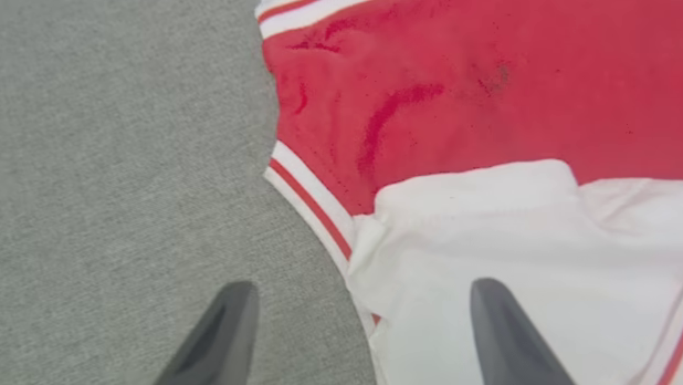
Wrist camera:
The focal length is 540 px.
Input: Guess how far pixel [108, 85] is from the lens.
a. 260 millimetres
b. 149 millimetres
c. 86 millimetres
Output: a.
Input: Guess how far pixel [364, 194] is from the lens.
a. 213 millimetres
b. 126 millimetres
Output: a.
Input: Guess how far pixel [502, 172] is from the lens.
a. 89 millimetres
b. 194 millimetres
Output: b.
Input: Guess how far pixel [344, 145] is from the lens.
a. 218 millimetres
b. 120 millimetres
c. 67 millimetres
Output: a.
